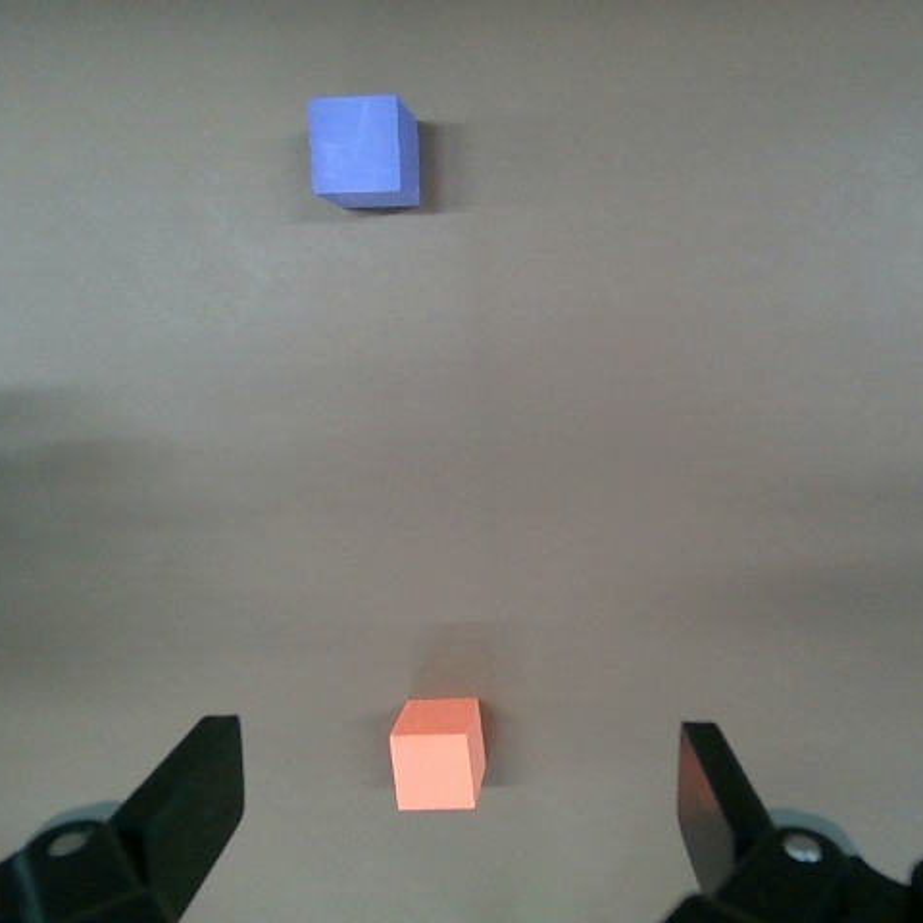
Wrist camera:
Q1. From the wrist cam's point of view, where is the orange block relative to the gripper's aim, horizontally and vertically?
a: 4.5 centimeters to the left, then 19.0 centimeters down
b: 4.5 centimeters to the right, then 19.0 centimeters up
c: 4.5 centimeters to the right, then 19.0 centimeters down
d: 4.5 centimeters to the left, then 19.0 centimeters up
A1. a

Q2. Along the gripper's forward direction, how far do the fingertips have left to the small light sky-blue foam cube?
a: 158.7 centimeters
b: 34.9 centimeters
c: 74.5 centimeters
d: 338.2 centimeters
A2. b

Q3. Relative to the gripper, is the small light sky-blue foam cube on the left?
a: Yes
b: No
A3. a

